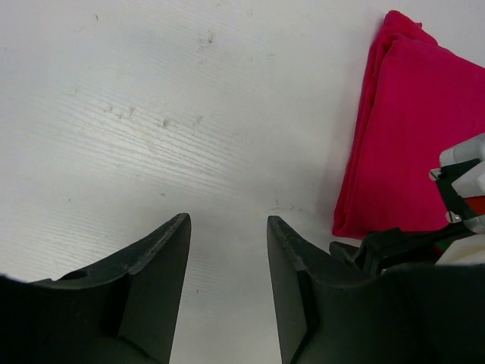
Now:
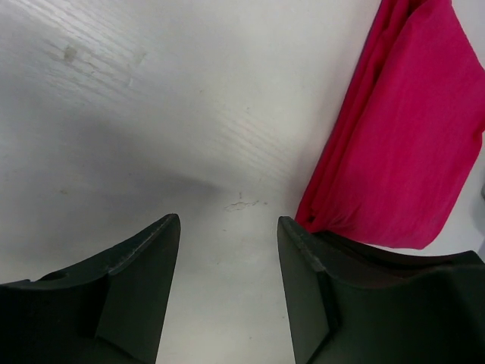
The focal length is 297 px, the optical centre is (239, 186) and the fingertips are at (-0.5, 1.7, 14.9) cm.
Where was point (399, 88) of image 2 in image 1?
[395, 108]
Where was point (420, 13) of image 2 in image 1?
[389, 54]
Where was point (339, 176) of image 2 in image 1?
[356, 183]
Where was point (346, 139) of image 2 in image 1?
[358, 154]
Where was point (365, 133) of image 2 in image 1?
[371, 145]
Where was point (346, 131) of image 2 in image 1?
[357, 148]
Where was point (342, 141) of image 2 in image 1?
[355, 156]
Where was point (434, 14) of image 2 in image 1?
[402, 52]
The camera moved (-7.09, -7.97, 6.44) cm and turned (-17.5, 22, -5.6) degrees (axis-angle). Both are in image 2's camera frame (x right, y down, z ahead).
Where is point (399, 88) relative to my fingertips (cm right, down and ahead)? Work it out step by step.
Match in image 1: (395, 108)
Lens distortion: small
With the camera's turn undone = (395, 108) rotated by (17.5, -22, 5.6) degrees = (289, 27)
Shift in x = 289 - 399 = -110 px
Pixels from centre = 289 - 239 = 50 px
Depth = (focal length * move right - pixels from centre * move ahead) / shift = (297 * (-7.09) - 50 * 6.44) / (-110) = (-2105.73 - 322) / (-110) = -2427.73 / (-110) = 22.1 cm
Right of the camera = (x - centre x) * depth / focal length = (399 - 239) * 22.1 / 297 = 11.9 cm
Down from the camera = (y - centre y) * depth / focal length = (88 - 186) * 22.1 / 297 = -7.3 cm
From the fingertips = (right, down, depth) - fingertips = (11.9, -7.3, 22.1) - (-0.5, 1.7, 14.9) = (12.4, -9.0, 7.2) cm
Between the fingers? no
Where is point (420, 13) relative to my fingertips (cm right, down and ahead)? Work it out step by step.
Match in image 1: (389, 54)
Lens distortion: small
With the camera's turn undone = (389, 54) rotated by (17.5, -22, 5.6) degrees = (295, -37)
Shift in x = 295 - 420 = -125 px
Pixels from centre = 295 - 239 = 56 px
Depth = (focal length * move right - pixels from centre * move ahead) / shift = (297 * (-7.09) - 56 * 6.44) / (-125) = (-2105.73 - 360.64) / (-125) = -2466.37 / (-125) = 19.7 cm
Right of the camera ~ 12.1 cm
Down from the camera ~ -11.6 cm
From the fingertips = (right, down, depth) - fingertips = (12.1, -11.6, 19.7) - (-0.5, 1.7, 14.9) = (12.6, -13.3, 4.8) cm
Between the fingers? no
